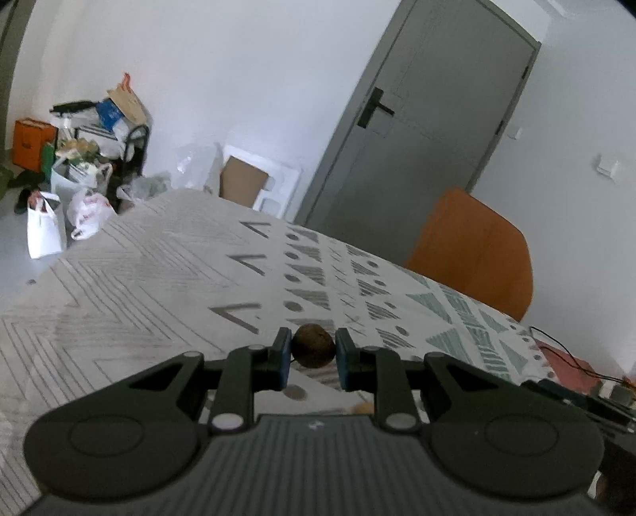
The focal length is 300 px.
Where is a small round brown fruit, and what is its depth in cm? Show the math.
Position in the image: (312, 344)
Edges: (296, 331), (328, 363)
Size in the image = √((328 - 296)² + (363 - 331)²) = 45 px
Physical size ≈ 2.1 cm
Depth = focal length × physical size / size in the image = 300 × 2.1 / 45 = 14.0 cm
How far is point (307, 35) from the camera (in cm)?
119.6
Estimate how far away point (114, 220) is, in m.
0.270
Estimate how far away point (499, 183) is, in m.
1.380
